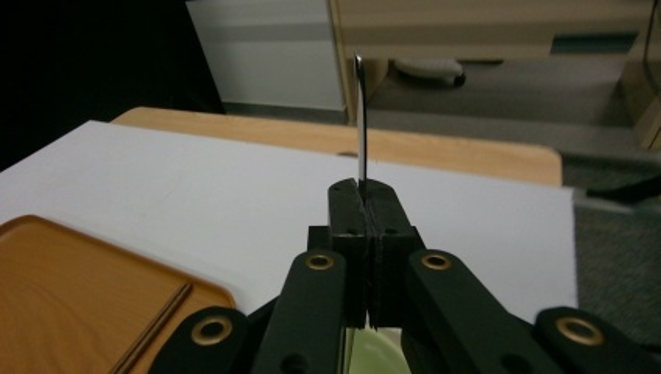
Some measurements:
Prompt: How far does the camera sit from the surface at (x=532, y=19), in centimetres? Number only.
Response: 107.4

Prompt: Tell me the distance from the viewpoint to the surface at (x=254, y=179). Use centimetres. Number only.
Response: 42.2

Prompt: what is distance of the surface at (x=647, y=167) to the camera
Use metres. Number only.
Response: 1.133

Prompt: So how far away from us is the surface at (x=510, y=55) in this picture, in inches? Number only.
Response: 46.1

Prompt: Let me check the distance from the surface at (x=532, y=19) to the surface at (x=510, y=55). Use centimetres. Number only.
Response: 12.5

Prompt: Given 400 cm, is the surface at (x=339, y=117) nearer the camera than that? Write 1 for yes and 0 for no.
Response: 1

